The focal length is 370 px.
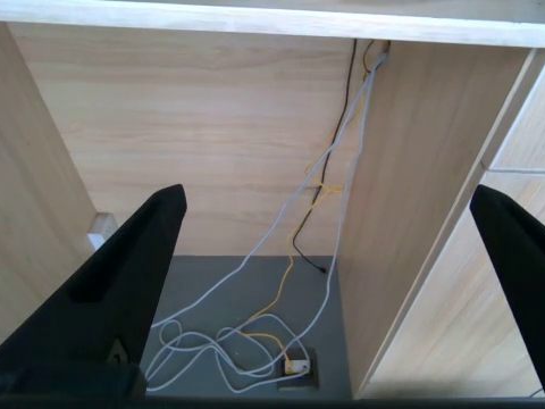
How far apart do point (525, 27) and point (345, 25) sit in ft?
0.439

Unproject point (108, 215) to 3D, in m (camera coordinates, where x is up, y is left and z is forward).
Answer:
(-0.033, 0.466, 1.148)

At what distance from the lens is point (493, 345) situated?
26.29 inches

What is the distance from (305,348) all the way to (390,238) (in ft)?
1.771

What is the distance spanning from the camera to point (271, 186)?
3.487ft

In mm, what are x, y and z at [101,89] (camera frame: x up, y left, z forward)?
(253, 372, 885)

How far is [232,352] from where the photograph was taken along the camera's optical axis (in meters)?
1.089

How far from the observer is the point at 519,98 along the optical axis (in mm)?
325

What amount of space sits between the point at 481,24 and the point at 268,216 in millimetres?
909

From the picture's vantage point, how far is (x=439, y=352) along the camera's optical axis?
700 mm

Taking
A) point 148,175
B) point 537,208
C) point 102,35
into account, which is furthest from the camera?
point 148,175

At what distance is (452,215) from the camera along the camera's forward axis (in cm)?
44.7

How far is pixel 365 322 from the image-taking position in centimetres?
85.6

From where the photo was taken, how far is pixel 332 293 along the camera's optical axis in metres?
1.181

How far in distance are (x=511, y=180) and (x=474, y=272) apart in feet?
0.564

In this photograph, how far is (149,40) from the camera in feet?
2.634

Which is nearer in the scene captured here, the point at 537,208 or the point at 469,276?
the point at 537,208

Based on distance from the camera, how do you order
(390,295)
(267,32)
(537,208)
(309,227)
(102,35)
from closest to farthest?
(267,32) → (537,208) → (390,295) → (102,35) → (309,227)

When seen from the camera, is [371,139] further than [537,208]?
Yes

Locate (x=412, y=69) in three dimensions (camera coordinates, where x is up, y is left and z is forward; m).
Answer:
(0.213, -0.224, 0.594)

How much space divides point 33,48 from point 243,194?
56.2cm

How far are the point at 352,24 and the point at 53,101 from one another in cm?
84.7

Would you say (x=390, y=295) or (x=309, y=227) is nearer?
(x=390, y=295)
